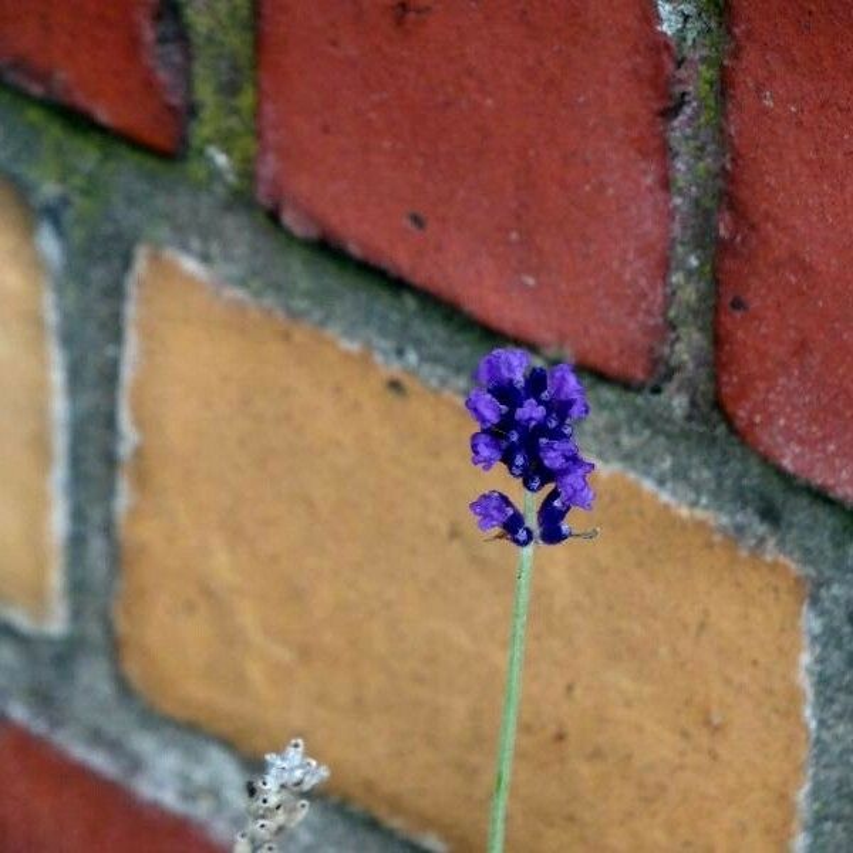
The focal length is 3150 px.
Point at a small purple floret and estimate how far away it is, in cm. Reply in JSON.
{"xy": [502, 516], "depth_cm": 47.3}
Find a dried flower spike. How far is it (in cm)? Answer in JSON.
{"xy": [277, 798], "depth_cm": 49.2}
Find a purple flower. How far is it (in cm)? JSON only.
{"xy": [530, 438], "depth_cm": 45.8}
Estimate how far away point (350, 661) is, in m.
0.575
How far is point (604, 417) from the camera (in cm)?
51.7
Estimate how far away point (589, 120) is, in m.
0.492
